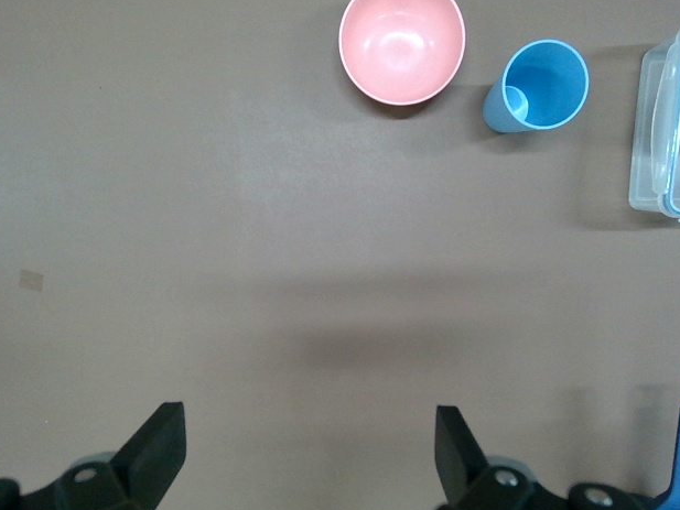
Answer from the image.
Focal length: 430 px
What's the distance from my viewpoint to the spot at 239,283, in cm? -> 54.4
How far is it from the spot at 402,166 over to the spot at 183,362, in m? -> 0.379
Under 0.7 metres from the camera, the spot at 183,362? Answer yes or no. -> yes
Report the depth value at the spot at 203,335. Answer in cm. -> 55.4
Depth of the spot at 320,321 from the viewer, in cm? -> 54.8
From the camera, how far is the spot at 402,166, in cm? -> 52.2
